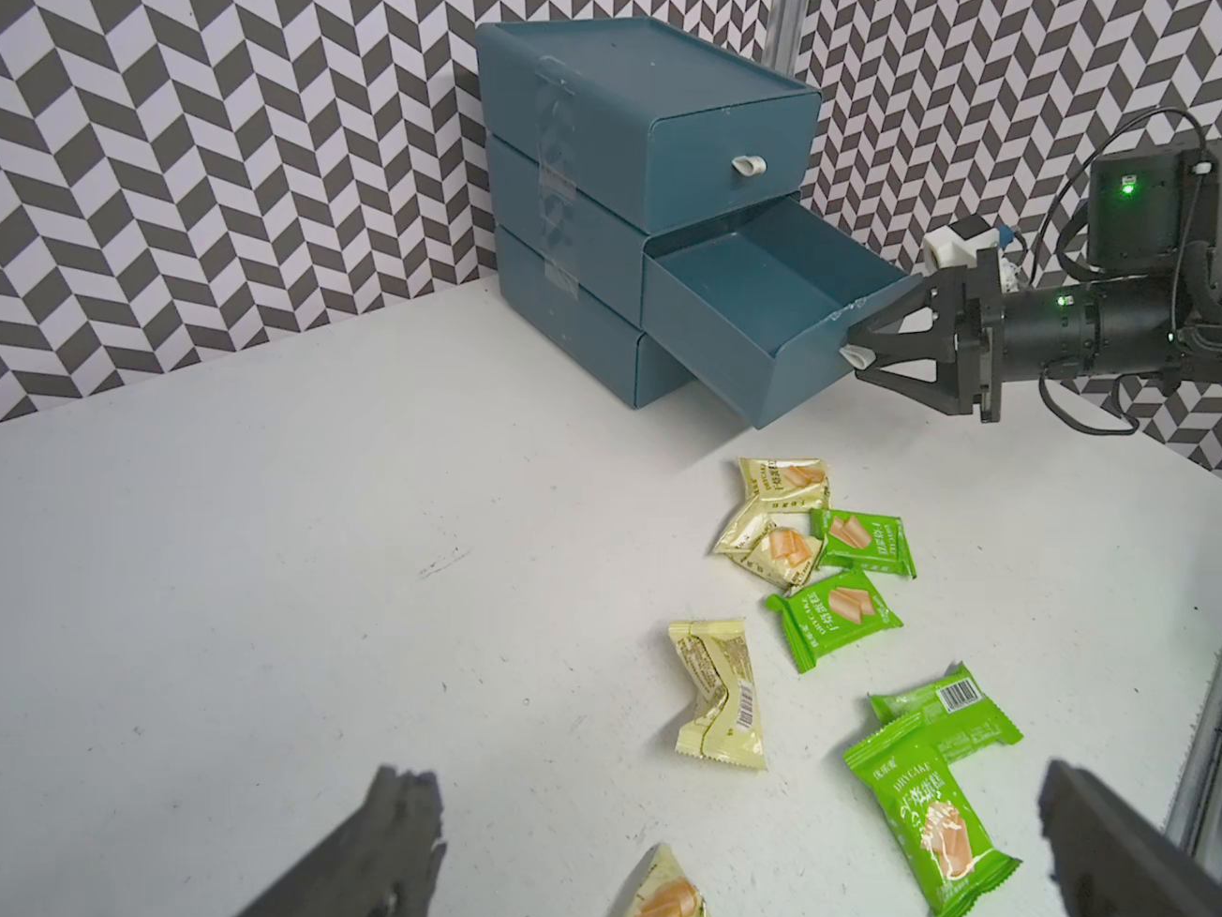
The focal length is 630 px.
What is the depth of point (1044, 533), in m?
0.52
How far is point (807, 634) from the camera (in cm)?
40.7
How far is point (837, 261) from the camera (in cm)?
56.2
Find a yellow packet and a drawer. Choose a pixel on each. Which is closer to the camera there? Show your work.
Yellow packet: pixel (789, 484), depth: about 49.6 cm
Drawer: pixel (633, 109), depth: about 42.3 cm
Comparison: 42.3 < 49.6
Closer to the camera: drawer
